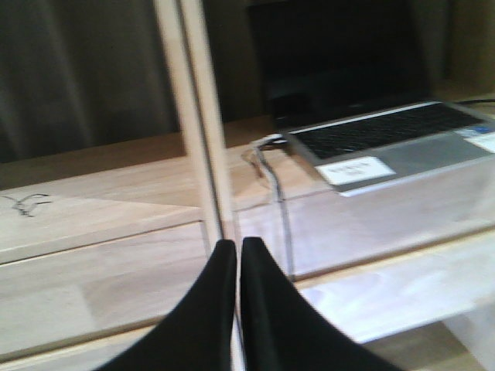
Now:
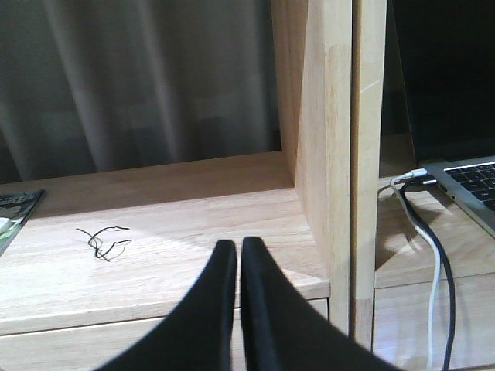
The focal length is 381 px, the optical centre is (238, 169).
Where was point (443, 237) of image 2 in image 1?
[282, 175]
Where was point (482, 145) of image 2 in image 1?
[322, 115]
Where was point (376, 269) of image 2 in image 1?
[233, 197]
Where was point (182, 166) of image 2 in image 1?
[96, 149]
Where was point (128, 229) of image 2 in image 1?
[47, 195]
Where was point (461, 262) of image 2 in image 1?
[291, 188]
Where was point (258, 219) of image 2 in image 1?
[155, 178]
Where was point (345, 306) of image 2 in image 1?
[214, 225]
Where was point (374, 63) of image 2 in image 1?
[204, 52]
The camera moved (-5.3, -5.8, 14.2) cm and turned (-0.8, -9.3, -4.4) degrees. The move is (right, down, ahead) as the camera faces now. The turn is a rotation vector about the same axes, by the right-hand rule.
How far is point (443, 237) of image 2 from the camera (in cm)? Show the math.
Match in image 1: (282, 175)
Lens distortion: small
Corrected for the turn = (282, 175) rotated by (0.8, 9.3, 4.4) degrees = (346, 176)
Disparity in x = 346 - 443 = -97 px
Pixels from centre = 346 - 238 = 108 px
Depth = (focal length * move right - pixels from centre * move ahead) / disparity = (381 * (-5.3) - 108 * 14.2) / (-97) = (-2019.3 - 1533.6) / (-97) = -3552.9 / (-97) = 36.6 cm
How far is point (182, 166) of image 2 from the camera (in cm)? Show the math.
Match in image 1: (96, 149)
Lens distortion: small
Corrected for the turn = (96, 149) rotated by (0.8, 9.3, 4.4) degrees = (165, 137)
Disparity in y = 137 - 166 = -29 px
Pixels from centre = 137 - 169 = -32 px
Depth = (focal length * move down - pixels from centre * move ahead) / disparity = (381 * (-5.8) - (-32) * 14.2) / (-29) = (-2209.8 - (-454.4)) / (-29) = -1755.4 / (-29) = 60.5 cm
